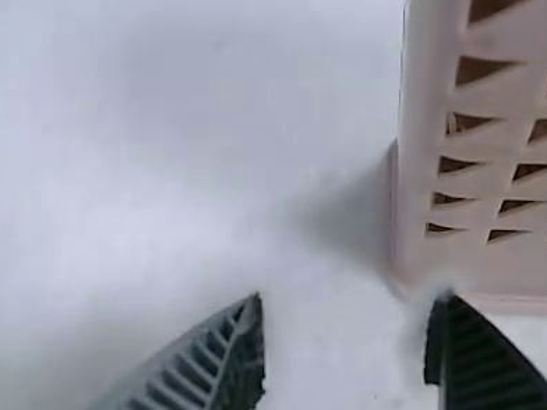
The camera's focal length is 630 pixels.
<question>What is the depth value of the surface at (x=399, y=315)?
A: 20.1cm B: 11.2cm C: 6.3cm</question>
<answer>A</answer>
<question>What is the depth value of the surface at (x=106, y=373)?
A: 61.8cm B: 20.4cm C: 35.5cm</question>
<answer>B</answer>
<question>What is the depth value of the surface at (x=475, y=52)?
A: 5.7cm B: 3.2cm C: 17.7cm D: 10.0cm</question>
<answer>D</answer>
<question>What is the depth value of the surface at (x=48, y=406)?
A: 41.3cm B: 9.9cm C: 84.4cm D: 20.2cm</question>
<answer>D</answer>
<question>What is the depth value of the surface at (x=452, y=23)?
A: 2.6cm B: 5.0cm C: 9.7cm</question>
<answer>C</answer>
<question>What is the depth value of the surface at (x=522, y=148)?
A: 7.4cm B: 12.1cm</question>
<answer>B</answer>
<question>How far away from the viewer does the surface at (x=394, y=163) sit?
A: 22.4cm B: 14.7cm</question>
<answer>A</answer>
